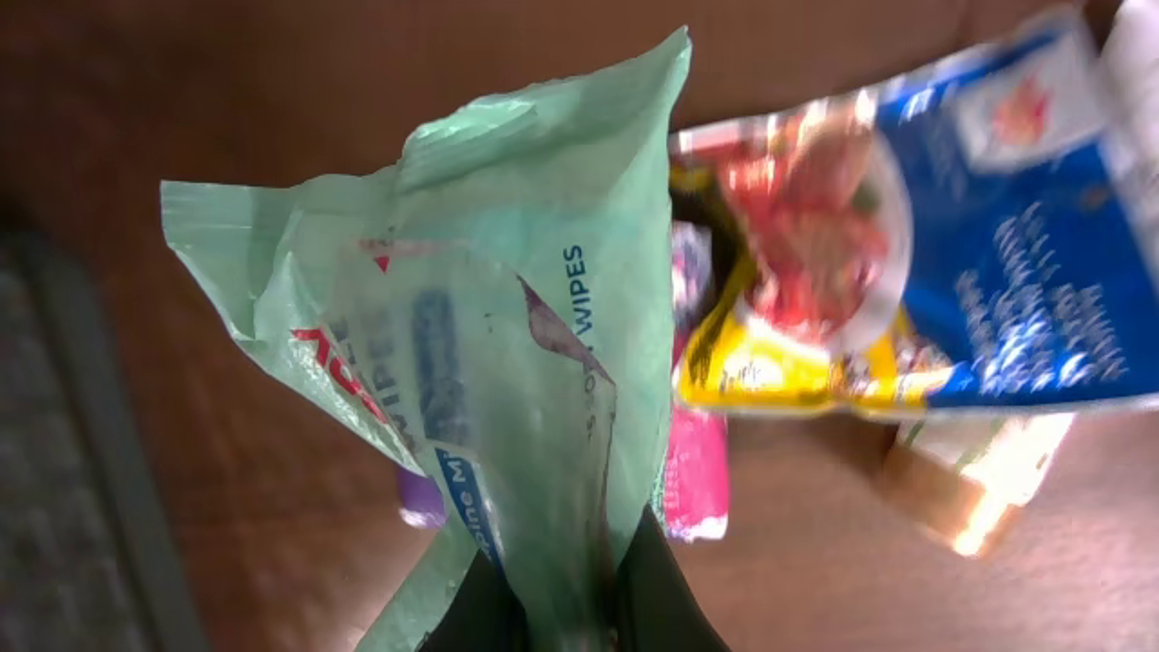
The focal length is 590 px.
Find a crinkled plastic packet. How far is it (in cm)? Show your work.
Position in the image: (938, 288)
Endpoints: (904, 75), (924, 411)
Size in the image = sqrt((924 - 904)^2 + (411 - 75)^2) = 337 px
Real size: about 13.0 cm
Depth = focal length * real size / size in the image = 590 * 13.0 / 337 = 22.8 cm
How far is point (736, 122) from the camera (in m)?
0.243
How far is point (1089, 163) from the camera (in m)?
0.193
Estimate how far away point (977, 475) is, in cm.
20.7
